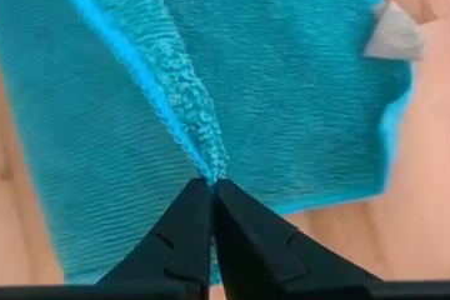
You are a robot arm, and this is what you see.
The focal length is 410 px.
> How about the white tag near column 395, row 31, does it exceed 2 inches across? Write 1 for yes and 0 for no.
0
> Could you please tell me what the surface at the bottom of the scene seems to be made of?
It seems to be made of wood.
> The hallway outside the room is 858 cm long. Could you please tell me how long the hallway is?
858 cm
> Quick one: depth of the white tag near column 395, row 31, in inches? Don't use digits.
Six inches
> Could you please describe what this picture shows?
A black gripper is pinching the folded part of a blue-green cloth with a pale tag at one corner, lying on a light wooden surface.
